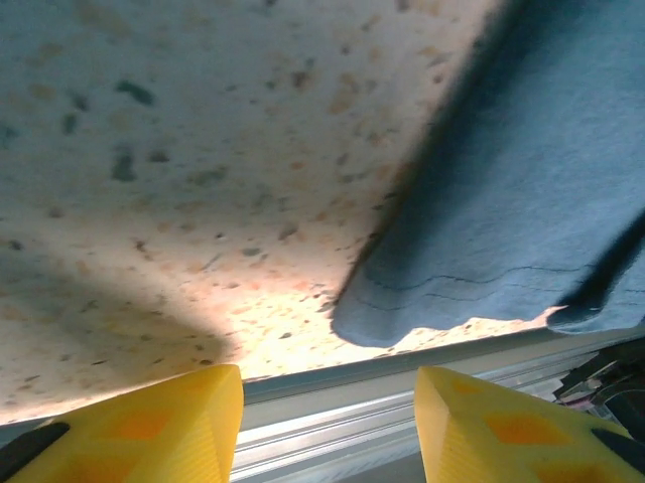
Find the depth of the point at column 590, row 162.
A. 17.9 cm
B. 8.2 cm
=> B
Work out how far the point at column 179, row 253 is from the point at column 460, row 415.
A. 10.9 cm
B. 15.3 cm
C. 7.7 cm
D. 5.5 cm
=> D
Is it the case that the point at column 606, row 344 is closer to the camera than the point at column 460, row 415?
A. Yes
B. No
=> B
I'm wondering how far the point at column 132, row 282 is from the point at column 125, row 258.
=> 0.6 cm
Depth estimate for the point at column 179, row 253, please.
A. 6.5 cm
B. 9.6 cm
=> A
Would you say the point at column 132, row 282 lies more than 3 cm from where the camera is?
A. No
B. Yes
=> B
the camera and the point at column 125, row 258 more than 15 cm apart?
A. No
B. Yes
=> A
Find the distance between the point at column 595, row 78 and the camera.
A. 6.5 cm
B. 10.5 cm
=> A
